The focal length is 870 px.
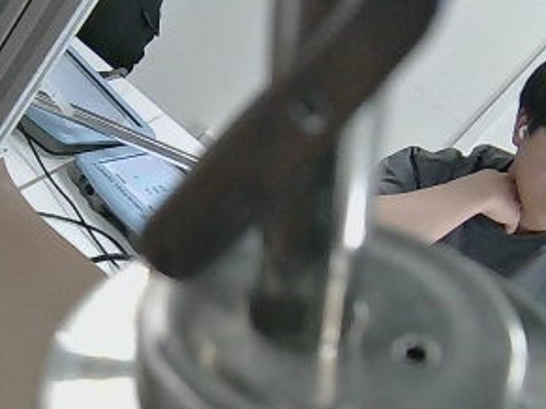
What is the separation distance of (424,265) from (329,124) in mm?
43

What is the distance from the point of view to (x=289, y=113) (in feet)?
0.392

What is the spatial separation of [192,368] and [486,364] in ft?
0.146

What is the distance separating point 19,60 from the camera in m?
0.595

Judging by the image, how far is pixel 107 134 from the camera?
3.315 ft

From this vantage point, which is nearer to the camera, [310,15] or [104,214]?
[310,15]

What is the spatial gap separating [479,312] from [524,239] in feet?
4.145

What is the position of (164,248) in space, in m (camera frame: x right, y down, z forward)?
(-0.017, 0.007, 0.132)

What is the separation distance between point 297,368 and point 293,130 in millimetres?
36

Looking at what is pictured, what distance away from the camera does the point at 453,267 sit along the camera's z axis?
151 millimetres

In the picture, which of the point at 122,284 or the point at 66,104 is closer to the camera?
the point at 122,284

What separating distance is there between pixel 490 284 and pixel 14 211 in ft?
1.756

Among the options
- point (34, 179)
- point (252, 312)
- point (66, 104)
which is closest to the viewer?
point (252, 312)

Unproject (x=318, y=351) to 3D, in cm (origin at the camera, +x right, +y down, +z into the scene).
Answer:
(0.7, 2.3, 13.3)

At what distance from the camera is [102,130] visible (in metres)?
1.000

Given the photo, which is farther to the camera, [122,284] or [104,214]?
[104,214]

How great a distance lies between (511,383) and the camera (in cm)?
13.2

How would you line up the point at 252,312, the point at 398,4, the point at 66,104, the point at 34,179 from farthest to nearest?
1. the point at 66,104
2. the point at 34,179
3. the point at 252,312
4. the point at 398,4

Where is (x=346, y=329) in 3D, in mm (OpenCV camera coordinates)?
(11, 20, 137)

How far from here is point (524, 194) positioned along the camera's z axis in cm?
129.6

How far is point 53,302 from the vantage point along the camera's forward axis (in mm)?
578

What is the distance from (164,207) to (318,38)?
34 millimetres

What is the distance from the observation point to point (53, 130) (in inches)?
37.82
